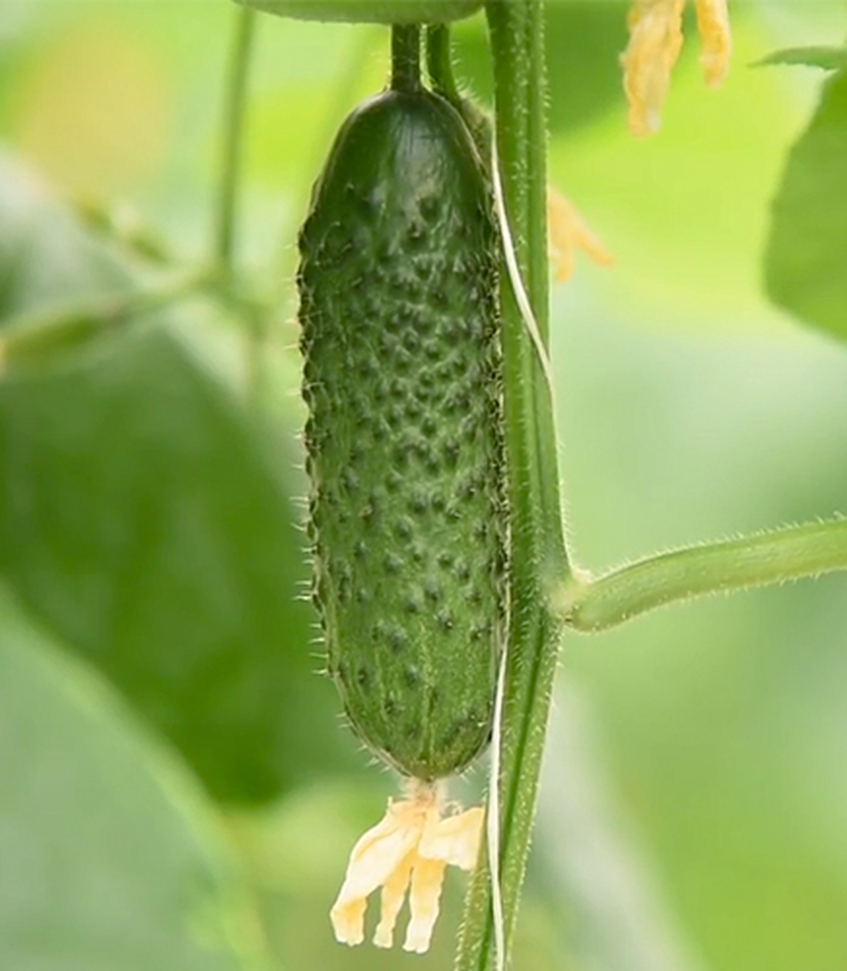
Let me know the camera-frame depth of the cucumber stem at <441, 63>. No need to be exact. 50 cm
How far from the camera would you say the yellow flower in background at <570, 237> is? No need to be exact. 54 cm
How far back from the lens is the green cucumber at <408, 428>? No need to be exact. 49 cm
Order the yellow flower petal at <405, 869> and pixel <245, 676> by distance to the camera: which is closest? the yellow flower petal at <405, 869>
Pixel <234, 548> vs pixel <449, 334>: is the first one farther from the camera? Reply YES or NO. YES
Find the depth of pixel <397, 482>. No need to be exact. 49 cm
